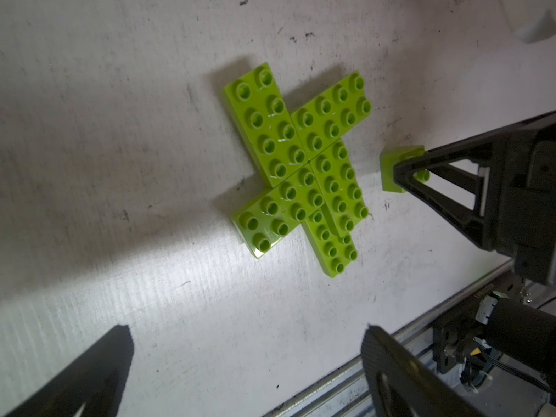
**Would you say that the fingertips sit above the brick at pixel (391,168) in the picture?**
no

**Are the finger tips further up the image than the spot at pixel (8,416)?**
yes

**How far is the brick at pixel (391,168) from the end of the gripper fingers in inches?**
7.1

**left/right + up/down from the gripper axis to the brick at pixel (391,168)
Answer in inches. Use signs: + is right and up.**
4.8, 0.9

